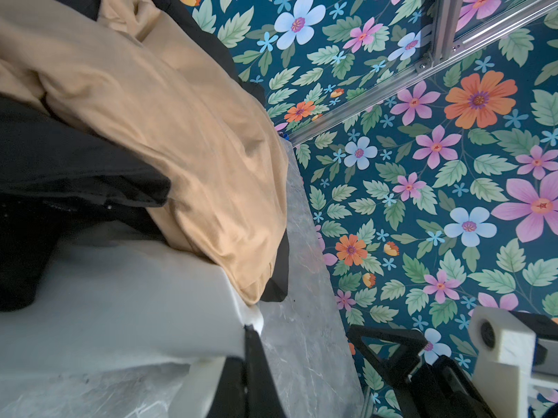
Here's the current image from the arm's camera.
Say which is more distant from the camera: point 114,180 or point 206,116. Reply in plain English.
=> Between point 114,180 and point 206,116, the object deeper in the scene is point 206,116.
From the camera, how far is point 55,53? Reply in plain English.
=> From the look of it, point 55,53 is 9.4 cm from the camera.
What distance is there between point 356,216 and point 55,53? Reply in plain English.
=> The distance separating point 356,216 and point 55,53 is roughly 71.0 cm.
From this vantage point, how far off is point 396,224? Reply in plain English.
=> The distance between the camera and point 396,224 comes out to 67.7 cm.
